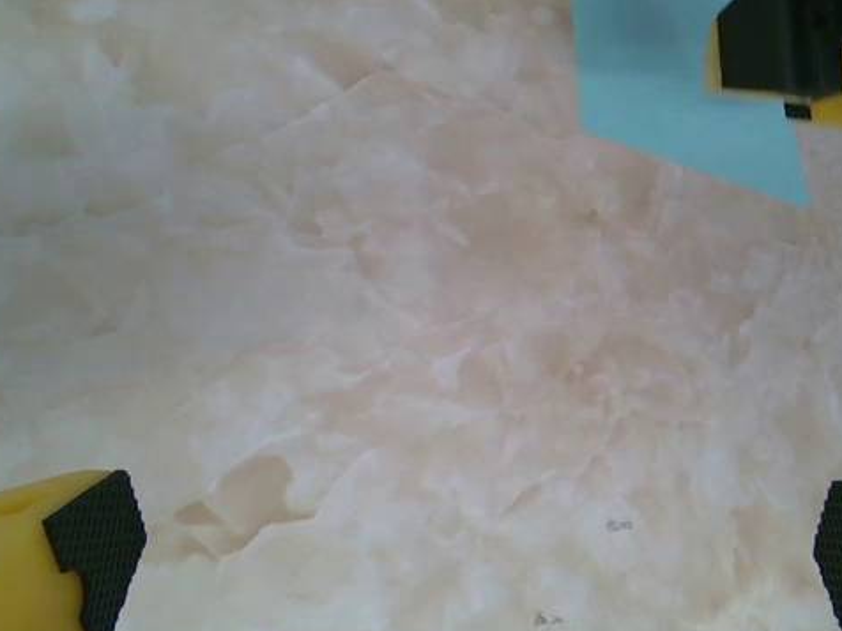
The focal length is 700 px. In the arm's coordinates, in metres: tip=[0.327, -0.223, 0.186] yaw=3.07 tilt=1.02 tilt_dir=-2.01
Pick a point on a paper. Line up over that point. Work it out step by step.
Paper: at (648, 2)
Going straight down, the gripper lands at: (211, 563)
Offset right in the image: about 0.222 m
Offset up in the image: about 0.358 m
Image right, in the arm's axes = (cos(yaw), sin(yaw)) = (cos(3.07), sin(3.07)) = (-0.997, 0.072)
Image up, in the arm's axes = (-sin(yaw), cos(yaw)) = (-0.072, -0.997)
Move = offset right * image right + offset up * image up = 0.222 * (-0.997, 0.072) + 0.358 * (-0.072, -0.997) = (-0.247, -0.341) m
Target = tip + move = (0.327, -0.223) + (-0.247, -0.341) = (0.080, -0.564) m
Distance to move = sqrt((-0.247)^2 + (-0.341)^2) = 0.421 m
Lined up to begin with (within 0.02 m)? 0.421 >= 0.02, so no
